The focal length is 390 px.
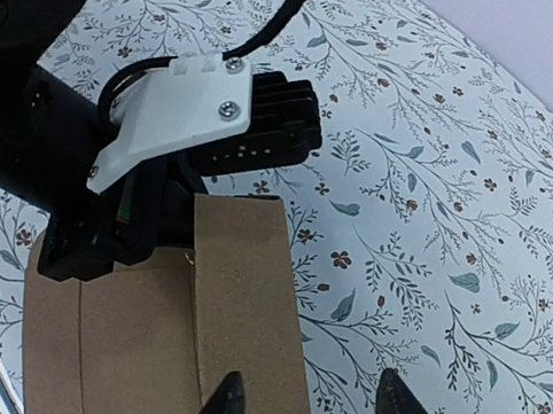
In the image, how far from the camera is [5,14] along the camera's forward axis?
0.226ft

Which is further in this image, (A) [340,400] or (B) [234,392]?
(A) [340,400]

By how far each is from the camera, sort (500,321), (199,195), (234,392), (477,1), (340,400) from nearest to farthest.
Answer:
1. (234,392)
2. (199,195)
3. (340,400)
4. (500,321)
5. (477,1)

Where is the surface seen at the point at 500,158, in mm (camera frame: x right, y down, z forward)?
(262, -54, 404)

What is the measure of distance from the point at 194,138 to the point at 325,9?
45.4cm

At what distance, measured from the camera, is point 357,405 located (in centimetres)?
26.3

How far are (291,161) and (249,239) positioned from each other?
0.057 meters

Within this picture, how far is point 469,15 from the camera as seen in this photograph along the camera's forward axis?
504 millimetres

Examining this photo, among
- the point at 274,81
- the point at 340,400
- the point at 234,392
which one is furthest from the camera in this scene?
the point at 340,400

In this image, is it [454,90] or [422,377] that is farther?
[454,90]

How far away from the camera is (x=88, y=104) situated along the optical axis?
0.157 meters

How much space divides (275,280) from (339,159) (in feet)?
0.690

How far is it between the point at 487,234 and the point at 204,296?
30.3 cm

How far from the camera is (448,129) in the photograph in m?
0.413

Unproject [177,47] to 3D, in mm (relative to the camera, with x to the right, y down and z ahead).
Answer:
(-117, -183, 419)

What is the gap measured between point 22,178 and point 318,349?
9.04 inches

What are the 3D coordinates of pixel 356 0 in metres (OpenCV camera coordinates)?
(0.117, -0.310, 0.522)

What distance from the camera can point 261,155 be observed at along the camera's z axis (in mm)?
145

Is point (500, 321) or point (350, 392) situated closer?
point (350, 392)

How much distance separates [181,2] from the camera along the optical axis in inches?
18.28

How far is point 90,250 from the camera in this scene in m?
0.148

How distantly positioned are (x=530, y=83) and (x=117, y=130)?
1.889 feet

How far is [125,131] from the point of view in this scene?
0.478 feet
